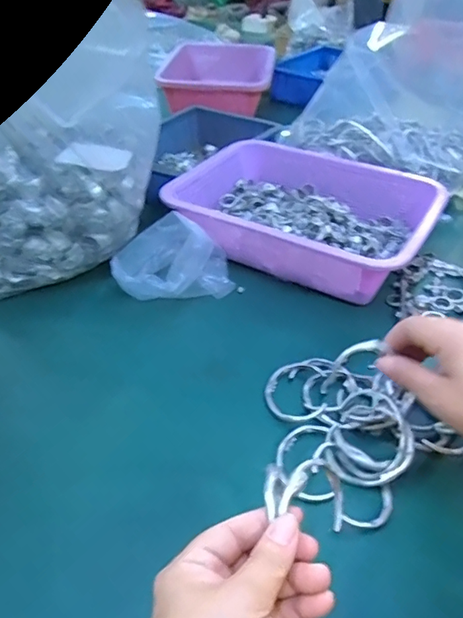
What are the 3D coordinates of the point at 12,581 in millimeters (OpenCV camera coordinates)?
(-146, 182, 325)

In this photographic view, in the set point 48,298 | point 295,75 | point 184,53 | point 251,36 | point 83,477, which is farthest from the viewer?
point 251,36

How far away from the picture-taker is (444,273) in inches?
23.24

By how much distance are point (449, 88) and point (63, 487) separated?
113.5 cm

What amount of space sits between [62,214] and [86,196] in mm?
31

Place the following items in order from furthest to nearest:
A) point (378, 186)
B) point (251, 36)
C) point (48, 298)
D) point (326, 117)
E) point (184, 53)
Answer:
point (251, 36), point (184, 53), point (326, 117), point (378, 186), point (48, 298)

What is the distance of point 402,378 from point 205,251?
0.259 metres

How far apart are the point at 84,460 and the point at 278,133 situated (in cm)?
59.4

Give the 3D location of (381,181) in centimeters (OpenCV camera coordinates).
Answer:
(19.8, -16.8, 64.4)

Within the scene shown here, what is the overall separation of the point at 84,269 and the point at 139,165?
5.42 inches

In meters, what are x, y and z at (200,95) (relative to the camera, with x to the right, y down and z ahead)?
(-0.059, -0.406, 0.928)

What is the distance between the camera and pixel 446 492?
1.247 feet

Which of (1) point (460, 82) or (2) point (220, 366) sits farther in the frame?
(1) point (460, 82)

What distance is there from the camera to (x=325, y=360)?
0.473m

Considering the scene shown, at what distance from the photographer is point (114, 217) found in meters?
0.525

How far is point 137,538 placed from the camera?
35.2 centimetres

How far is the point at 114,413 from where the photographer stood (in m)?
0.431

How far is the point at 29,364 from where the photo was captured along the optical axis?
480mm

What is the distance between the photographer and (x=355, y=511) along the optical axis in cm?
35.8

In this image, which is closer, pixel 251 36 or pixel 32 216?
pixel 32 216

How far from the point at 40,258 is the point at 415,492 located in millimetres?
426

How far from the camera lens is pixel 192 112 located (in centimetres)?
86.8

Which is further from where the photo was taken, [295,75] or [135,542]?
[295,75]
